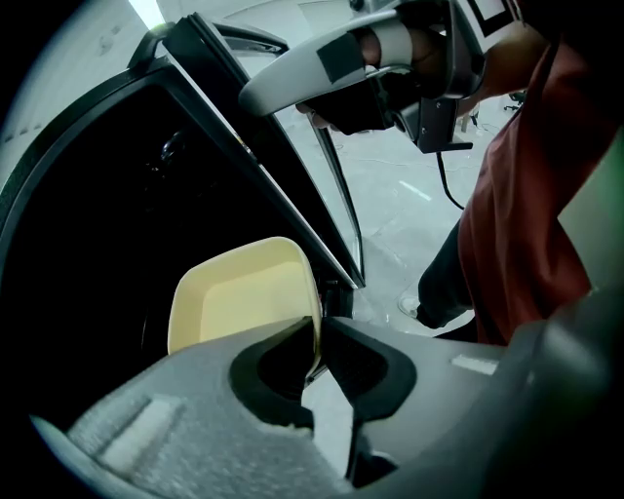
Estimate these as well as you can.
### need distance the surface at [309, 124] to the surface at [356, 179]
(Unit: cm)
Approximately 101.0 centimetres.

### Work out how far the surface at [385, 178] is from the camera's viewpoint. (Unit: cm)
Approximately 113.2 centimetres.

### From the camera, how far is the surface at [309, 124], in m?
Approximately 0.366 metres.

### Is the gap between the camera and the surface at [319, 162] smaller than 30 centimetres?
No.

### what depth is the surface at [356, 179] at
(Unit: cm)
Approximately 125.7 centimetres.

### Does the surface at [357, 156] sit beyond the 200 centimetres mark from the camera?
No.

